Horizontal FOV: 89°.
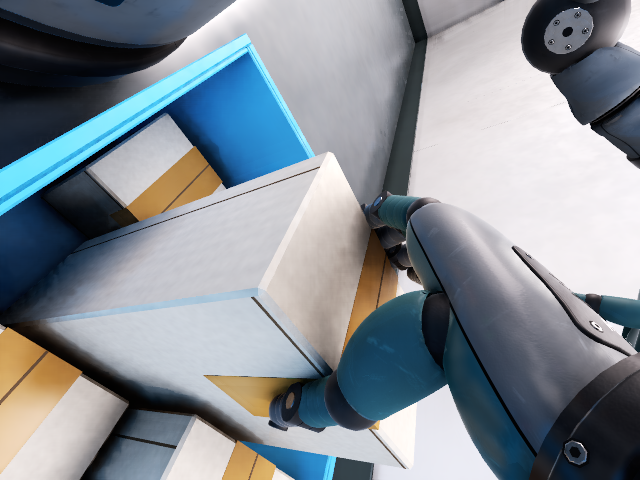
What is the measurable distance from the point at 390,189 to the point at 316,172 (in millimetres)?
1025

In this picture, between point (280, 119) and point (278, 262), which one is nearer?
point (278, 262)

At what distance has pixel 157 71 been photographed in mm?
443

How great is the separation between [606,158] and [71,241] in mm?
1060

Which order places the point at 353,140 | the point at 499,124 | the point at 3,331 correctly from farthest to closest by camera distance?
1. the point at 499,124
2. the point at 353,140
3. the point at 3,331

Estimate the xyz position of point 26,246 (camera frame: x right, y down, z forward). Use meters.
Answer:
(-0.257, 0.006, 0.285)

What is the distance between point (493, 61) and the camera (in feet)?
5.158

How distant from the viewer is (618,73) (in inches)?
11.28

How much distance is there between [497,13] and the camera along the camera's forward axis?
2142 mm

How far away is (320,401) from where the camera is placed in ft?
0.405

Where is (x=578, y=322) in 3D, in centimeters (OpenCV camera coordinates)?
(5.9, 1.9, 7.4)

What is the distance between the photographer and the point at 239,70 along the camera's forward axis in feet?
0.986

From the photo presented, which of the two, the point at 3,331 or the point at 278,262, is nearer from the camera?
the point at 278,262

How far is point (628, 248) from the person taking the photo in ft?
1.974

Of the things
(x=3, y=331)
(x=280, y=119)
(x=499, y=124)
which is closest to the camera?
(x=3, y=331)

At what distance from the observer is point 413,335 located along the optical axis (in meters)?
0.092

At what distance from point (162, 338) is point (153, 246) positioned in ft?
0.207

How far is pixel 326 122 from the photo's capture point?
878 millimetres

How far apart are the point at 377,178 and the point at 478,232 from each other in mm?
1080

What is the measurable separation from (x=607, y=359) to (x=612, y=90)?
0.340 meters

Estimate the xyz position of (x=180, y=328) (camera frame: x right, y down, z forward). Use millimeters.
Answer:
(-61, 38, 142)

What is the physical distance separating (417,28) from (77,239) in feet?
9.622

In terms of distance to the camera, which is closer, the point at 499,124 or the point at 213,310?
the point at 213,310
